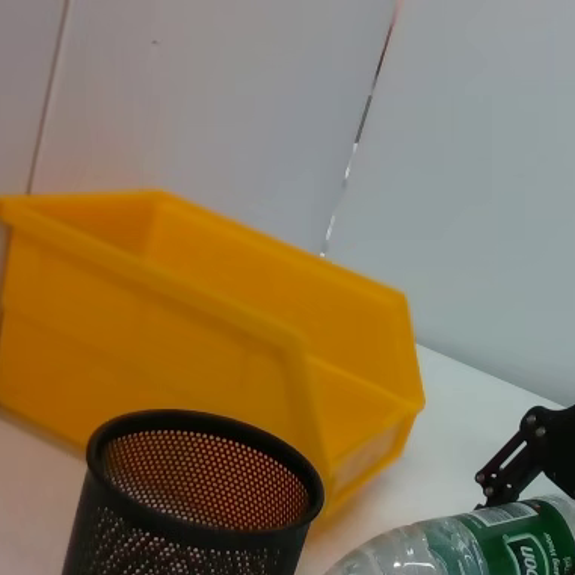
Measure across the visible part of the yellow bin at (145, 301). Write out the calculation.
Physical size ≈ 24.2 cm
Opposite edges: (4, 286), (423, 403)
Size in pixels = sqrt((423 - 4)^2 + (403 - 286)^2) = 435 px
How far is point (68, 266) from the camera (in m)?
0.47
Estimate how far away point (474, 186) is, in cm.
83.4
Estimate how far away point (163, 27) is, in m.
0.54
